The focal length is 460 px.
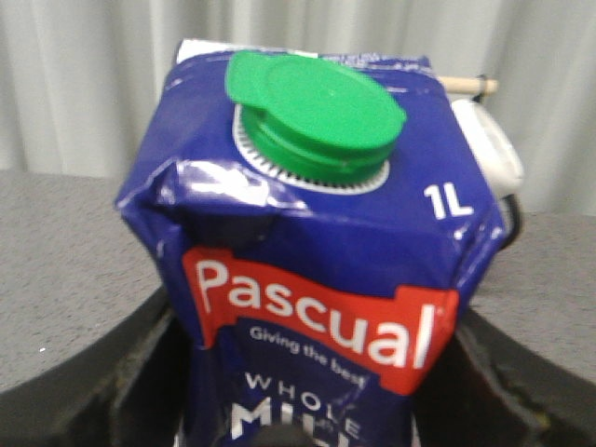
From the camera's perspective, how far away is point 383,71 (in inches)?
4.12

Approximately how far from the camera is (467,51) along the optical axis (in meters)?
0.48

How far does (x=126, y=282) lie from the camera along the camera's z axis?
1.293 feet

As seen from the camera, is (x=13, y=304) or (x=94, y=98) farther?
(x=94, y=98)

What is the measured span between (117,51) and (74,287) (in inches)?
10.59

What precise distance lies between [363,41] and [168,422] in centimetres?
46.2

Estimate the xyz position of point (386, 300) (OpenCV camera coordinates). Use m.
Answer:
(0.014, 0.016, 0.074)

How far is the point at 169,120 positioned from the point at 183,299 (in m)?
0.03

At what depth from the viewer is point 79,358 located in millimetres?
77

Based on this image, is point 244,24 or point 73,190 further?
point 73,190

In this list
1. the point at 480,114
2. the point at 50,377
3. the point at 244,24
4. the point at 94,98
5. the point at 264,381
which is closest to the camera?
the point at 50,377

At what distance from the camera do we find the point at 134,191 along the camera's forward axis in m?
0.07

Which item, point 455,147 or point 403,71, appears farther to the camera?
point 403,71

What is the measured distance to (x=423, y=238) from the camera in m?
0.07

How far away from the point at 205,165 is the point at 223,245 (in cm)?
1.3

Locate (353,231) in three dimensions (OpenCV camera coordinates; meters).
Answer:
(0.008, 0.004, 0.069)

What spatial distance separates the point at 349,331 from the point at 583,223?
0.59 m

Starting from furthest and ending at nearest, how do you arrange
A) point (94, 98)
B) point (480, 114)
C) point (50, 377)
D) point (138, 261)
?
point (94, 98)
point (138, 261)
point (480, 114)
point (50, 377)

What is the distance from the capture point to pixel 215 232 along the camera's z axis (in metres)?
0.07

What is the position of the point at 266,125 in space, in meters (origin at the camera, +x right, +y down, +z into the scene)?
(-0.005, -0.012, 0.070)

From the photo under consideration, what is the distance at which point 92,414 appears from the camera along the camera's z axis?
6.5 cm

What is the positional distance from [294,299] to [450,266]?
2.6 cm

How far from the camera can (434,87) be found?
101 millimetres
